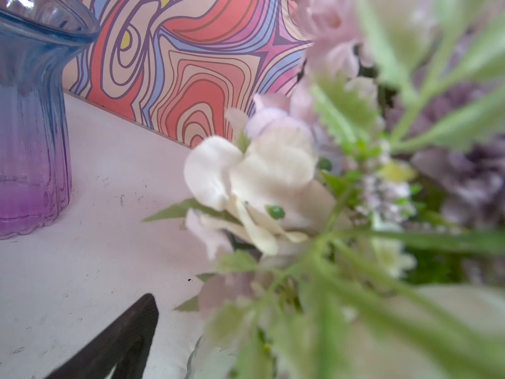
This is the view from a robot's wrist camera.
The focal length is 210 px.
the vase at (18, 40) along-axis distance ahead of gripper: 9 cm
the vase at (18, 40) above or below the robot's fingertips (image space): above
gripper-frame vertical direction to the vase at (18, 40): up
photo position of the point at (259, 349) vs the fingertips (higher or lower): lower
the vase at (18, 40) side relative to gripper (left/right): left
